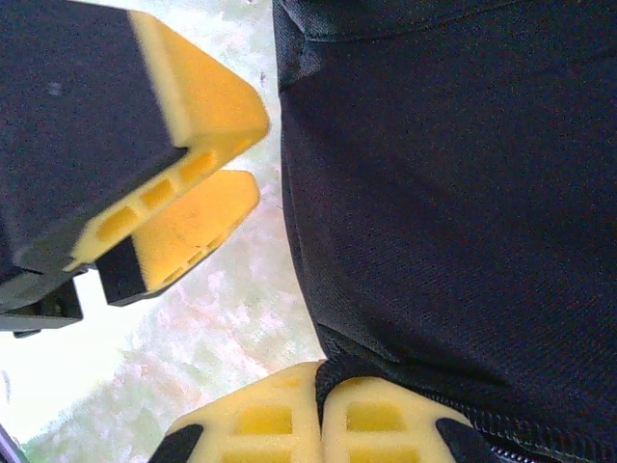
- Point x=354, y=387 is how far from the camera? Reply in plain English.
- I'd estimate 75 millimeters.
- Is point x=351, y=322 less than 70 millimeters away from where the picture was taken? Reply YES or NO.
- NO
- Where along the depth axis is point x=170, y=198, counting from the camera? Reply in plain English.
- The camera is 90 millimeters from point x=170, y=198.
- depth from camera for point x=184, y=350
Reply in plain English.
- The depth is 257 millimeters.
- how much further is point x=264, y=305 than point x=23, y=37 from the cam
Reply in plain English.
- About 161 millimeters further away.
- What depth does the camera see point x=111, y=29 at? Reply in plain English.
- Estimated at 79 millimeters.
